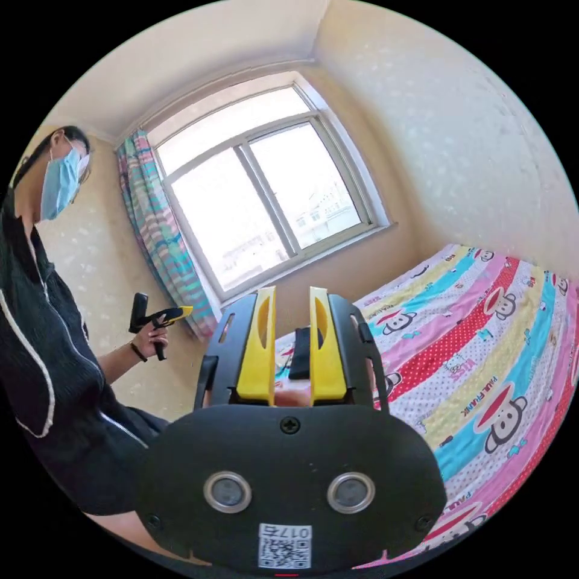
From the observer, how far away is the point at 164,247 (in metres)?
0.908

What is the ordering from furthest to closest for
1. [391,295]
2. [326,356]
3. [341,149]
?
1. [341,149]
2. [391,295]
3. [326,356]

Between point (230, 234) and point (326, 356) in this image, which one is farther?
point (230, 234)

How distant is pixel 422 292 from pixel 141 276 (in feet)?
6.050

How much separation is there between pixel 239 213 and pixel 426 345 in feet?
5.095

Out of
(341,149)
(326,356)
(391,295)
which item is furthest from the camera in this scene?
(341,149)

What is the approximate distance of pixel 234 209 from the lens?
4.326 feet

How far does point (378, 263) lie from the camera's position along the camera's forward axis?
1316mm

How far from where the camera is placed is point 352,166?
123.0 centimetres

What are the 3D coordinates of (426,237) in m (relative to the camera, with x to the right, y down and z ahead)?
(1.241, -0.506, 1.162)

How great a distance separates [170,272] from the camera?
0.951 metres

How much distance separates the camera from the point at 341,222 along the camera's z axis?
1.438 metres

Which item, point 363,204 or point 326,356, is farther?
point 363,204

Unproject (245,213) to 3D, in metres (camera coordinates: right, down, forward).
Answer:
(-0.377, -0.697, 1.335)

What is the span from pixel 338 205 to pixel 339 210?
4.9 centimetres

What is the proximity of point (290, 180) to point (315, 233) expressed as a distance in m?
0.549

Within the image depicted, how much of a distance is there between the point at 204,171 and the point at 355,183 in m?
1.419

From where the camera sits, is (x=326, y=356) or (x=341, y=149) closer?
(x=326, y=356)

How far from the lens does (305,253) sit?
1.408 metres

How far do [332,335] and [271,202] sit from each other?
4.896ft

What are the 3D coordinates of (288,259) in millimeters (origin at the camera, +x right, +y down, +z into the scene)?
(1, -291, 1396)

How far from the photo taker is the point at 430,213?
997mm

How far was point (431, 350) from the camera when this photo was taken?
45.6 centimetres
